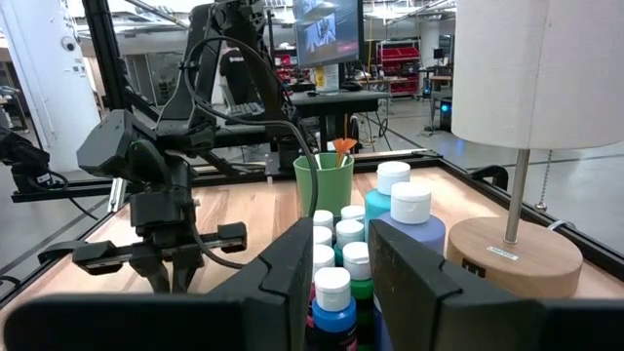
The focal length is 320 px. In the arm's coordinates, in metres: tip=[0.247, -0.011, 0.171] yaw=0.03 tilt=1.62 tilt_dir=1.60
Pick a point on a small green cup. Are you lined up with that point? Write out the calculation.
Small green cup: at (322, 185)
Where the gripper would land if lowered straight down: below the image
Error right in the image ≈ -0.006 m
Error up in the image ≈ 0.306 m
Image right, in the arm's axes = (cos(yaw), sin(yaw)) = (cos(0.03), sin(0.03)) = (1.000, 0.030)
Image up, in the arm's axes = (-sin(yaw), cos(yaw)) = (-0.030, 1.000)
Move = error right × image right + error up × image up = -0.006 × (1.000, 0.030) + 0.306 × (-0.030, 1.000) = (-0.015, 0.306) m
Goal = tip + move = (0.247, -0.011) + (-0.015, 0.306) = (0.232, 0.295) m
Distance to move = √((-0.015)² + 0.306²) = 0.306 m
Lined up (within 0.02 m)? 0.306 ≥ 0.02, so no
